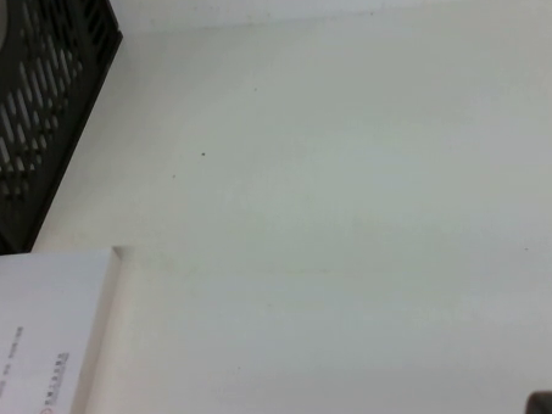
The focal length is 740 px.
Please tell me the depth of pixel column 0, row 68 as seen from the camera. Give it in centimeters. around 47.9 cm
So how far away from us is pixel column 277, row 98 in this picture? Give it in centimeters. around 56.5 cm
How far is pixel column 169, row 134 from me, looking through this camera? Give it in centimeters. around 55.5 cm
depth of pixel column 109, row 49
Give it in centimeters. around 63.4 cm
